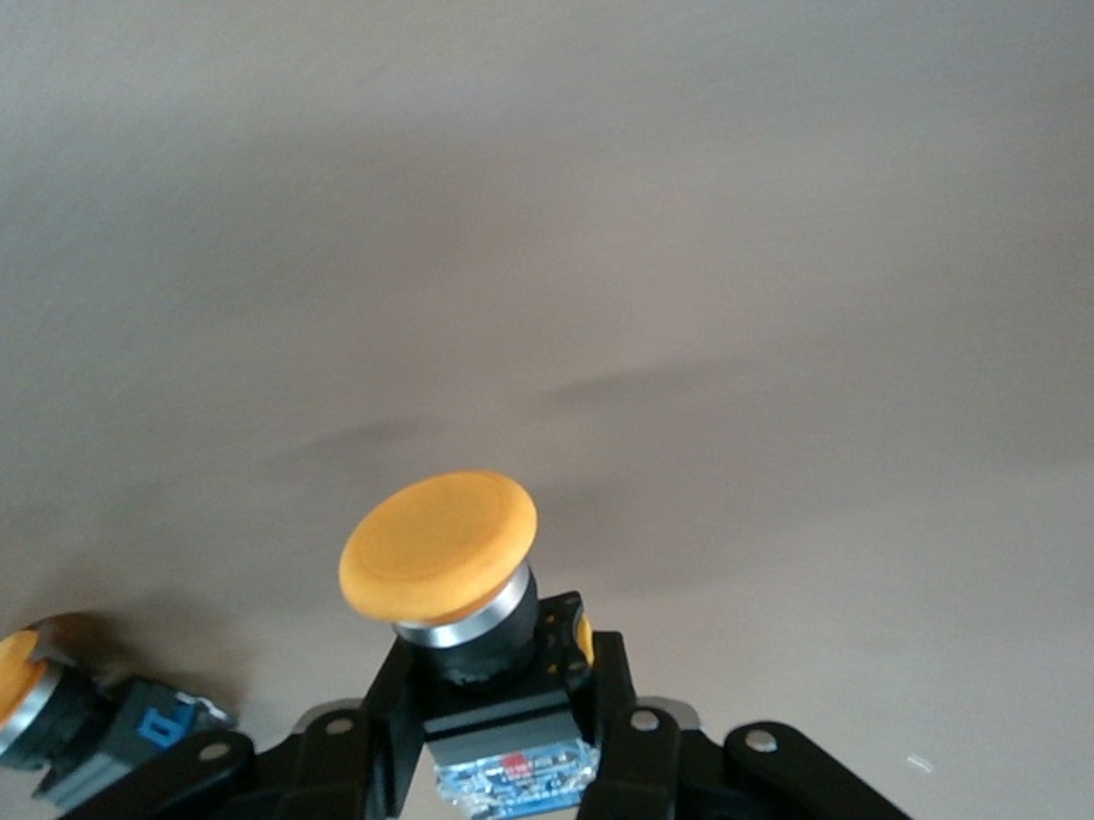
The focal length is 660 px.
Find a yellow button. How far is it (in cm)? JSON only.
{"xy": [441, 545], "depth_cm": 12.4}
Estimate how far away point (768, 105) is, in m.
0.151
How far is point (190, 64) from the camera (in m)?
0.138
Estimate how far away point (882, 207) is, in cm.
16.5
